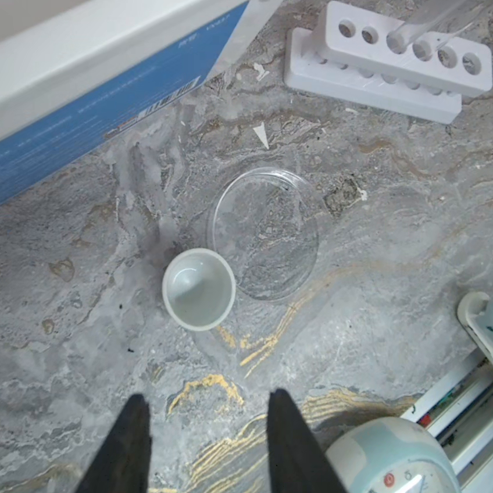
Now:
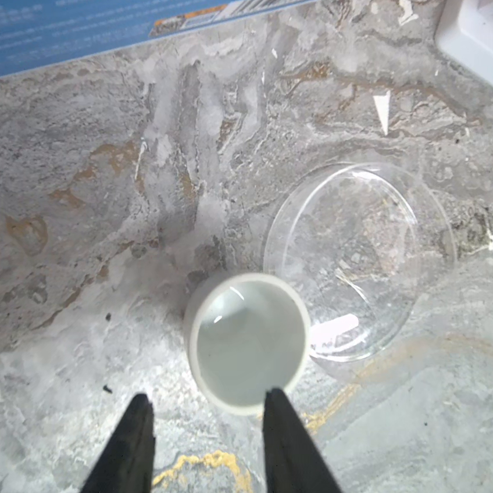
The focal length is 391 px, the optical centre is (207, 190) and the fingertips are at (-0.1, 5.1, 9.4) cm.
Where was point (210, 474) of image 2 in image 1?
[209, 390]
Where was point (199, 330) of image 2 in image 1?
[170, 299]
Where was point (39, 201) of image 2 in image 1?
[65, 249]
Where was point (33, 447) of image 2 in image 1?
[94, 396]
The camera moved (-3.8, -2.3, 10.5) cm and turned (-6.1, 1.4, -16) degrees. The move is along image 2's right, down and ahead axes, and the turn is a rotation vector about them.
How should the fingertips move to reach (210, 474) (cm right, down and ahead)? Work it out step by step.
Same point in image 1: (209, 390)
Lens distortion: small
With the camera's turn undone = (209, 390) rotated by (6.1, -1.4, 16) degrees = (153, 333)
Parallax in y = 333 - 474 = -141 px
Pixels from centre = 333 - 190 = 143 px
Depth = (focal length · move down - pixels from centre · move ahead) / parallax = (391 · (-2.3) - 143 · 10.5) / (-141) = (-899.3 - 1501.5) / (-141) = -2400.8 / (-141) = 17.0 cm
Right of the camera ≈ 0.1 cm
Down from the camera ≈ 11.6 cm
Offset = (right, down, depth) - fingertips = (0.1, 11.6, 17.0) - (-0.1, 5.1, 9.4) = (0.2, 6.5, 7.6) cm
If I closed now, would that point be between the fingertips? no
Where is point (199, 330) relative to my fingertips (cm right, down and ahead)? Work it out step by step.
Same point in image 1: (170, 299)
Lens distortion: small
With the camera's turn undone = (170, 299) rotated by (6.1, -1.4, 16) degrees = (139, 241)
Parallax in y = 241 - 330 = -89 px
Pixels from centre = 241 - 190 = 51 px
Depth = (focal length · move down - pixels from centre · move ahead) / parallax = (391 · (-2.3) - 51 · 10.5) / (-89) = (-899.3 - 535.5) / (-89) = -1434.8 / (-89) = 16.1 cm
Right of the camera ≈ -0.3 cm
Down from the camera ≈ 5.4 cm
Offset = (right, down, depth) - fingertips = (-0.3, 5.4, 16.1) - (-0.1, 5.1, 9.4) = (-0.2, 0.3, 6.7) cm
If I closed now, would that point be between the fingertips? no
